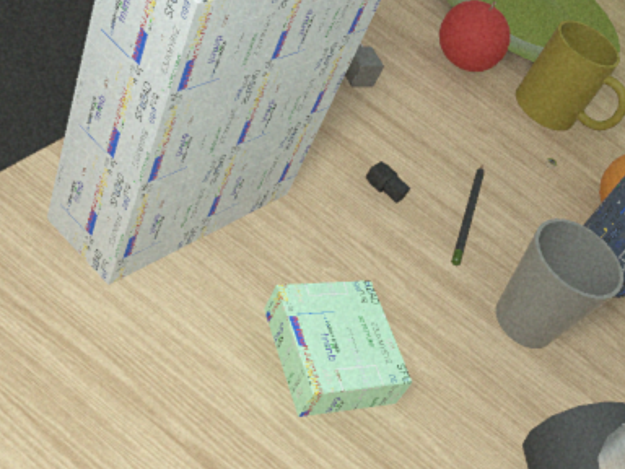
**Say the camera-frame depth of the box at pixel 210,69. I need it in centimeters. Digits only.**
46.6

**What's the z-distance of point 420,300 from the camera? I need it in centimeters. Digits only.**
65.3

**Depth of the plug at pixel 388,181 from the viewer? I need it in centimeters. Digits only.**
70.6

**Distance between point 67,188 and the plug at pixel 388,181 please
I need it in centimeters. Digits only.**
25.8

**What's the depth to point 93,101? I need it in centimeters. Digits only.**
50.2

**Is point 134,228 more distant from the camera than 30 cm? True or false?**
true

